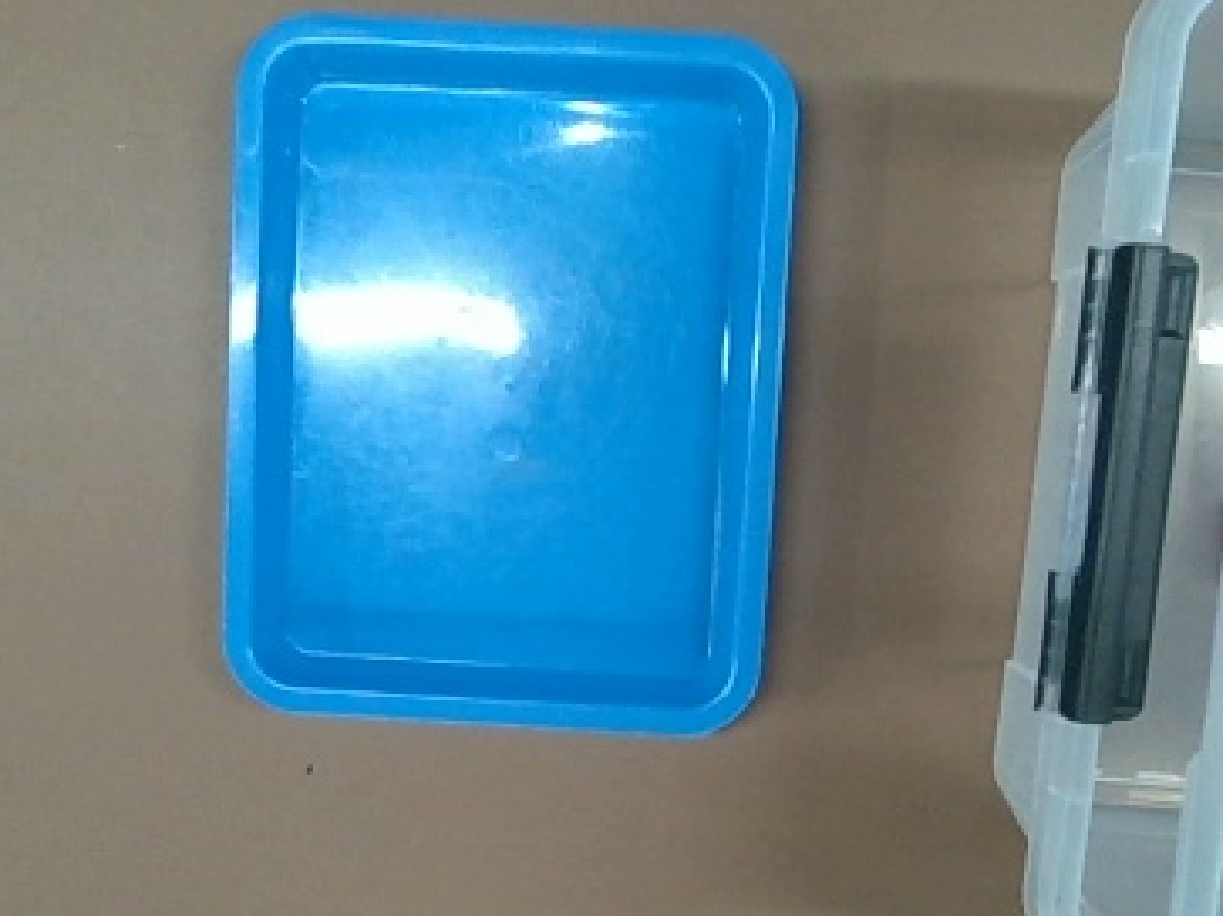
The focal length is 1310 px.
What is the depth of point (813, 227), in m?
0.640
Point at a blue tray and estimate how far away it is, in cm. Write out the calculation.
Position in the image: (510, 237)
Endpoints: (484, 723), (521, 27)
Apparent size = sqrt((521 - 484)^2 + (723 - 27)^2) = 697 px
True size ≈ 33.1 cm
Depth = focal length * true size / apparent size = 1310 * 33.1 / 697 = 62.2 cm
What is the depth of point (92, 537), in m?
0.660
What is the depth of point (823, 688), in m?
0.668
